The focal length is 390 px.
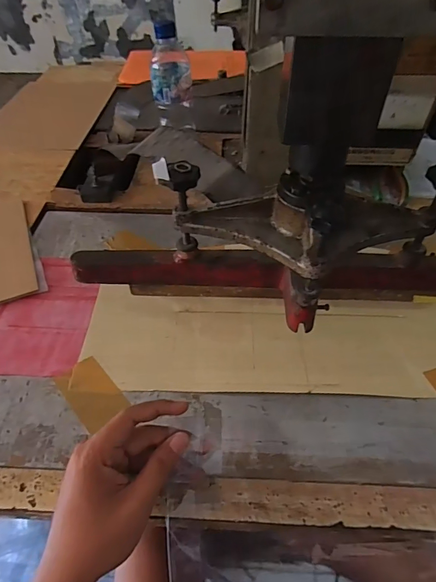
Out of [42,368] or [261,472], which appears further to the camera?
[42,368]

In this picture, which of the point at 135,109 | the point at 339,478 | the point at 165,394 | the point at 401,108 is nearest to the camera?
the point at 339,478

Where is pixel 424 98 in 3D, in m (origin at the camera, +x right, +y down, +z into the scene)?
(0.281, -0.261, 0.528)

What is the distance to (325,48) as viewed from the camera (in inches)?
9.78

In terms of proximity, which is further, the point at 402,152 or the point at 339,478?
the point at 402,152

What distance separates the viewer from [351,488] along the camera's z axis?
351 millimetres

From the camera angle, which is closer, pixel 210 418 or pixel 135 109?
pixel 210 418

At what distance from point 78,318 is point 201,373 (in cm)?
17.3

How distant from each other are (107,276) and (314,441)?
27.8cm

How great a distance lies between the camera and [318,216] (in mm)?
296

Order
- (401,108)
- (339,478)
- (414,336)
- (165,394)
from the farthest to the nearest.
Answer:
(401,108) → (414,336) → (165,394) → (339,478)

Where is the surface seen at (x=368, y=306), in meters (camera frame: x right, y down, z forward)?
(0.188, 0.019, 0.486)

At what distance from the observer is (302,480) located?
1.170 feet

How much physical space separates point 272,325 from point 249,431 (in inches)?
5.25

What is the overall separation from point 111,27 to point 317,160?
1583 millimetres

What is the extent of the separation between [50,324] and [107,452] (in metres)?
0.229

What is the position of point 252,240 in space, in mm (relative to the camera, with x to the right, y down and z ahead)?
(32, -47, 363)

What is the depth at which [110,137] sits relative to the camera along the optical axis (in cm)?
75.3

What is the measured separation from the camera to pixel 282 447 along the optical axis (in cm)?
37.3

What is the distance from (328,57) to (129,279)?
0.292m

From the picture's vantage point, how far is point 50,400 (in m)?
0.405

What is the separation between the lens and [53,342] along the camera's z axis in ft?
1.500

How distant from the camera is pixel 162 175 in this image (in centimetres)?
33.0
